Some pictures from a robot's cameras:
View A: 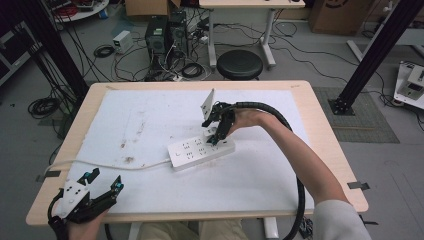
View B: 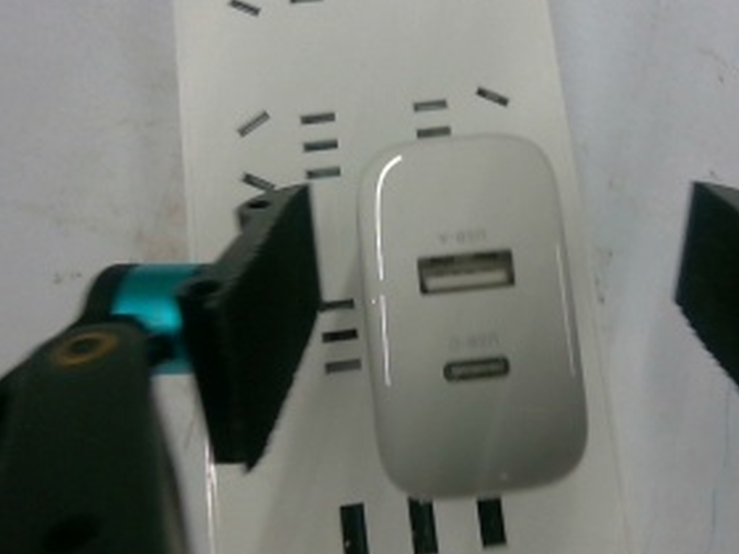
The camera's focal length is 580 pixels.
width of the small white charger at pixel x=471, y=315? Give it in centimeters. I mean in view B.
approximately 2.8 cm
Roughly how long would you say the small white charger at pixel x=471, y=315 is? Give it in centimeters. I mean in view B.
approximately 4.8 cm
